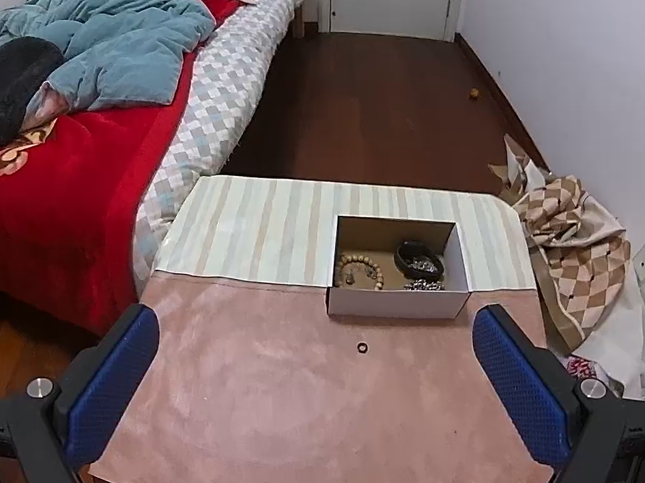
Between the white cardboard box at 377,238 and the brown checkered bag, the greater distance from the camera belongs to the brown checkered bag.
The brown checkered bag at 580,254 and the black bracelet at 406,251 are 64 cm apart.
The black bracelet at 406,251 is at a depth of 55 cm.
